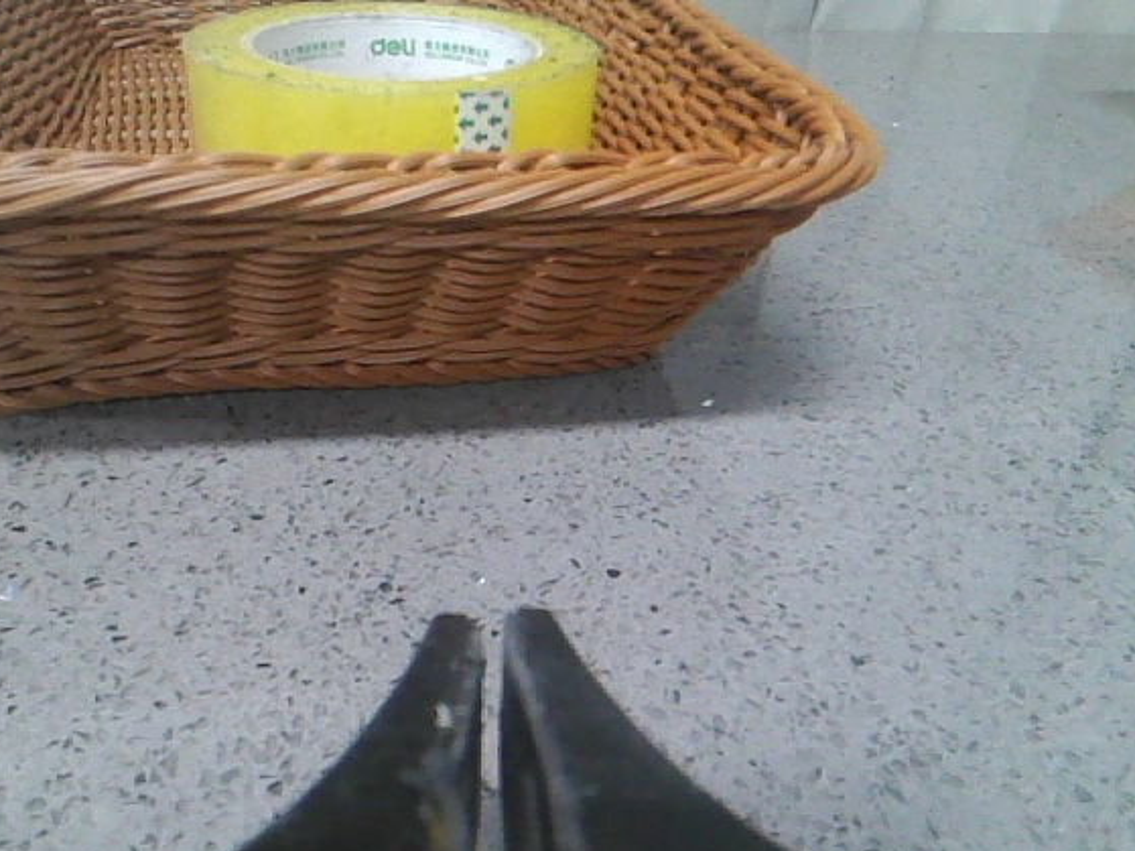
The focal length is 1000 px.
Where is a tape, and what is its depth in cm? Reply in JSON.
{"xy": [390, 82], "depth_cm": 22.7}
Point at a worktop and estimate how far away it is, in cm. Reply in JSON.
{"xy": [894, 529], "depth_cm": 21.3}
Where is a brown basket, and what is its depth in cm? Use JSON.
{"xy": [346, 285], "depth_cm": 20.5}
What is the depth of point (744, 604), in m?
0.191
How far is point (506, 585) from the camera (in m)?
0.192
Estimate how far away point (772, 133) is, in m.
0.247
